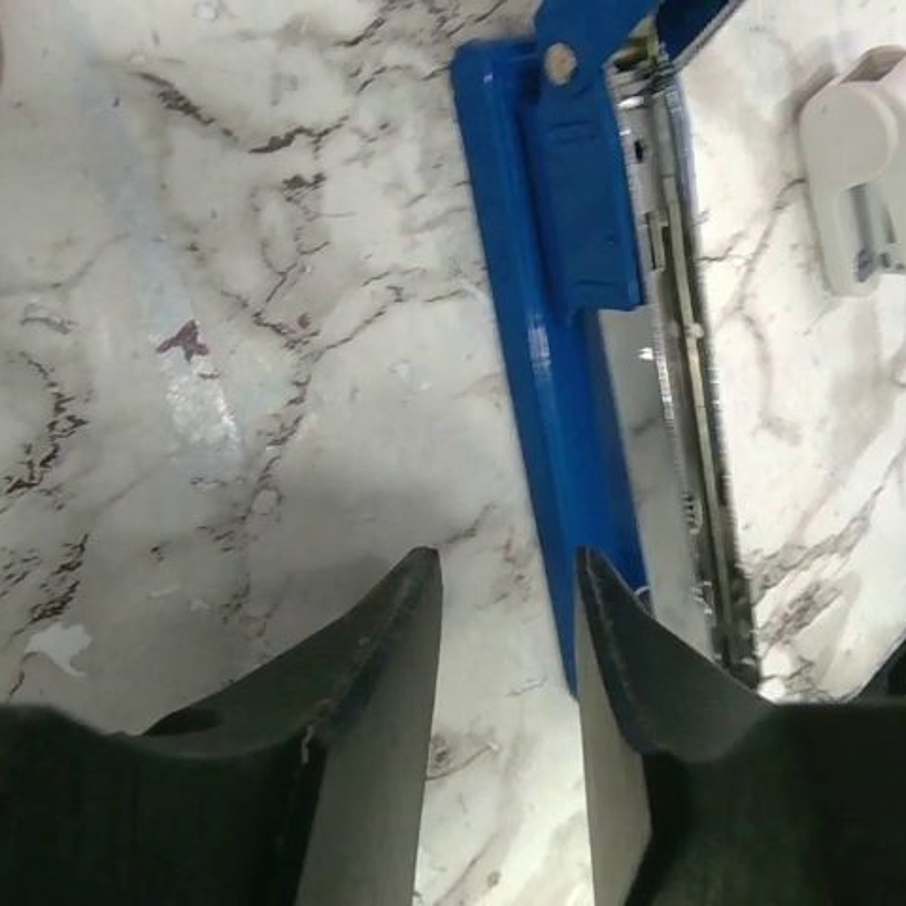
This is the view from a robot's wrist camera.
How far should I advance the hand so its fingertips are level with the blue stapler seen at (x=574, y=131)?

About 0.048 meters

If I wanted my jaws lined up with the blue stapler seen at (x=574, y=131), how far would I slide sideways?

Right 0.012 meters

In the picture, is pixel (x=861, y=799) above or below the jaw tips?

Below

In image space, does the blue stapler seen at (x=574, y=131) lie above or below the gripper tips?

Above

